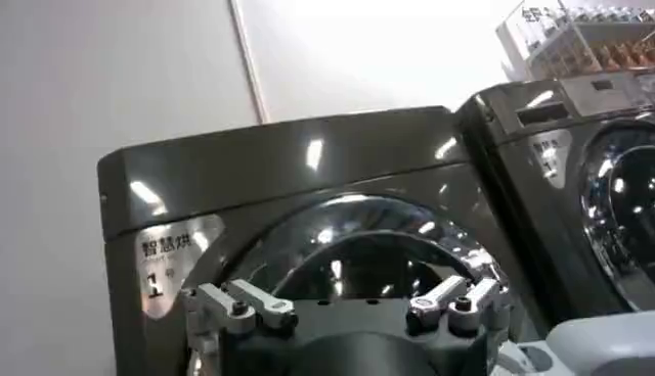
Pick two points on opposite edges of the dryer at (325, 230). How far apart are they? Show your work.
Physical span ≈ 61.8 cm
Edge pixels: (108, 270), (486, 202)
Apparent span = √((486 - 108)² + (270 - 202)²) = 384 px
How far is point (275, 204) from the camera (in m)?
0.507
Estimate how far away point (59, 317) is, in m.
0.963
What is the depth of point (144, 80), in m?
1.301
